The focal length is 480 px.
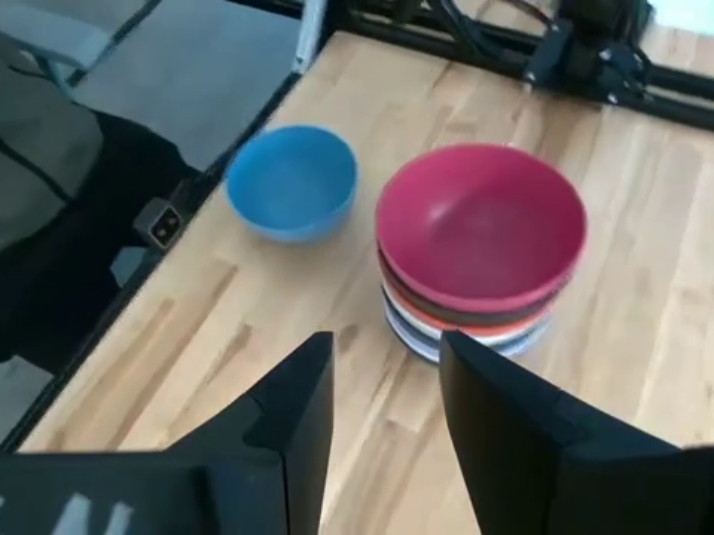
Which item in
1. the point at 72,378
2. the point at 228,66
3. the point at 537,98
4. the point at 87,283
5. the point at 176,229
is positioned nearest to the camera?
the point at 72,378

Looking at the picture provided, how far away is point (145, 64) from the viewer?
202.1 centimetres

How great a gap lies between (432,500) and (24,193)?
78.3 centimetres

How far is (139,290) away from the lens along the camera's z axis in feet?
1.873

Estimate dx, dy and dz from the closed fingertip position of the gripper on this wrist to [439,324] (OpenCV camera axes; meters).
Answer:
(0.051, 0.023, 0.242)

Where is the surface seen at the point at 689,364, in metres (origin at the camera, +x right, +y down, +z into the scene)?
(0.335, 0.098, 0.491)

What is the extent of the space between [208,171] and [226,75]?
1.494 meters

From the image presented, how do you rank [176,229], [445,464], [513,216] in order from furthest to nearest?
1. [176,229]
2. [445,464]
3. [513,216]

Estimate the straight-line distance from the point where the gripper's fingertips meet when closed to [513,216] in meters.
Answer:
0.313

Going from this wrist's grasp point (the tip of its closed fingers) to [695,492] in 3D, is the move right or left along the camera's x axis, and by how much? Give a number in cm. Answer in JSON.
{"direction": "right", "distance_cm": 1.9}

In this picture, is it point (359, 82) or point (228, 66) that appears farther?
point (228, 66)

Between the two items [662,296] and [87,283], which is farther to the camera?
[87,283]

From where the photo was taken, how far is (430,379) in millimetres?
502

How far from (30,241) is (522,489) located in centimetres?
95.8

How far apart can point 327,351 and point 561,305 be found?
49.3cm

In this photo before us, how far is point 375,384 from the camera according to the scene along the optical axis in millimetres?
503

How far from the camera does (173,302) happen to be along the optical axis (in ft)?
1.842

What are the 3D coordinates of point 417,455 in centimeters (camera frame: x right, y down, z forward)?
(5.8, 18.2, 46.8)

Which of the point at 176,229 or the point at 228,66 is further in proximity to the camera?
the point at 228,66

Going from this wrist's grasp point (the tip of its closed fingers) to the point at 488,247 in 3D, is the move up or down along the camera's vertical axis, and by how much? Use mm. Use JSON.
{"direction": "up", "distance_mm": 35}

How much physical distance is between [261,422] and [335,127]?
64.5cm

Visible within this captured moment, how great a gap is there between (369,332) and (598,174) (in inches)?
13.79

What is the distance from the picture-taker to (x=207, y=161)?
173.4 centimetres

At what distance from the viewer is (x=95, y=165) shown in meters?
0.892

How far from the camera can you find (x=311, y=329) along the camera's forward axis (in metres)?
0.535

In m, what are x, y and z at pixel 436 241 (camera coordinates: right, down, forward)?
(0.065, -0.021, 0.396)

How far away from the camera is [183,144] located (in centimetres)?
178.4
